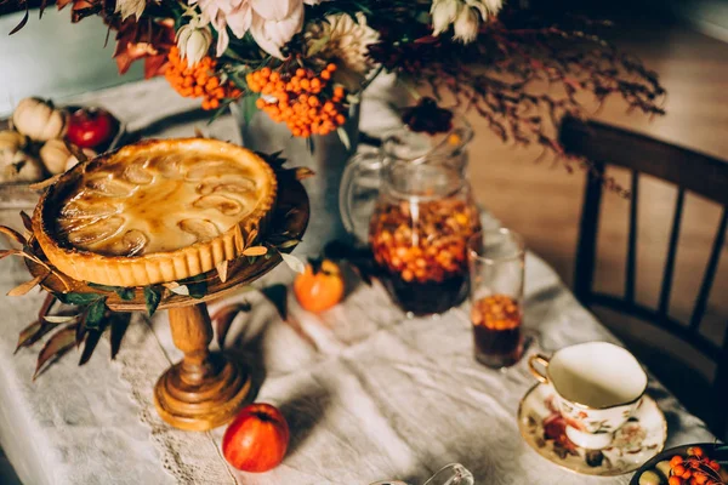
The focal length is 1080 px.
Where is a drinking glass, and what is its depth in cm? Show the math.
Location: (496, 296)
Opposite edges: (495, 229), (498, 367)
Apparent size = sqrt((498 - 495)**2 + (367 - 229)**2) = 138 px
True size ~ 14.8 cm
Distance = focal length * true size / apparent size = 1080 * 14.8 / 138 = 115.8 cm
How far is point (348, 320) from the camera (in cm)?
123.3
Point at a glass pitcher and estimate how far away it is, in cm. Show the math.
Location: (415, 215)
Opposite edges: (405, 130), (425, 314)
Apparent size = sqrt((425 - 405)**2 + (314 - 130)**2) = 185 px
True size ~ 20.5 cm
Distance = focal length * true size / apparent size = 1080 * 20.5 / 185 = 119.7 cm
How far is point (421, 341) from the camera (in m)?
1.201
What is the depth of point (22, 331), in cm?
119.3
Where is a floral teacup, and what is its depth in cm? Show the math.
Location: (592, 389)
Opposite edges: (563, 348), (620, 427)
Apparent size = sqrt((620 - 563)**2 + (427 - 348)**2) = 97 px
True size ~ 9.5 cm
Distance = focal length * true size / apparent size = 1080 * 9.5 / 97 = 105.8 cm
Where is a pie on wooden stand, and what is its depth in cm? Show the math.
Location: (170, 245)
Opposite edges: (136, 143), (228, 420)
Apparent size = sqrt((228 - 136)**2 + (420 - 143)**2) = 292 px
True size ~ 27.8 cm
Distance = focal length * true size / apparent size = 1080 * 27.8 / 292 = 102.8 cm
